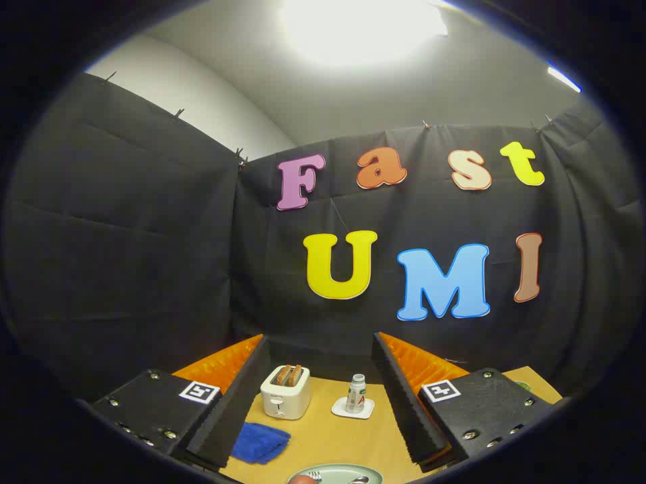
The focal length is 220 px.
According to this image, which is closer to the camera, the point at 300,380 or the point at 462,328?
the point at 300,380

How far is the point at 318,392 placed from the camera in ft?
2.03

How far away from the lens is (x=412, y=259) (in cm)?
75.2

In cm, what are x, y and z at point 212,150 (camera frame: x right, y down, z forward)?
(-53.2, -51.5, 88.5)

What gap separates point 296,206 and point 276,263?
0.971ft

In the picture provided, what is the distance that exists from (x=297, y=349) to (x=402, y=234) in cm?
67.9

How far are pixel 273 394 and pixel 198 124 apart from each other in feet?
6.18

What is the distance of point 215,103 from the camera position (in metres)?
1.38

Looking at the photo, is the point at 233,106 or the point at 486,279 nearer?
the point at 486,279

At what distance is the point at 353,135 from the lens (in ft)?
3.11

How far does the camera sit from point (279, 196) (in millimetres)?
998

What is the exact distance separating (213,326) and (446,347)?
96.2cm

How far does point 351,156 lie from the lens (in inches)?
36.32

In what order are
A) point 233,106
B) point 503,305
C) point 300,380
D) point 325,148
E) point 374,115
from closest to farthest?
1. point 300,380
2. point 503,305
3. point 325,148
4. point 233,106
5. point 374,115

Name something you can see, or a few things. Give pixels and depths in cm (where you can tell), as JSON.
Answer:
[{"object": "wooden tabletop", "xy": [326, 437]}, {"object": "folded blue cloth", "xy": [258, 442]}, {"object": "white toaster", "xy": [285, 392], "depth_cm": 44.2}, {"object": "white coaster", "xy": [343, 411], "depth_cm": 48.9}]

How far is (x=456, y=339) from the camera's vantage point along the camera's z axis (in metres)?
0.63

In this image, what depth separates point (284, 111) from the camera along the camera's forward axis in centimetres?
213.2

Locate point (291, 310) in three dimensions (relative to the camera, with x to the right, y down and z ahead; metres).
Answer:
(-0.129, 0.323, 0.857)
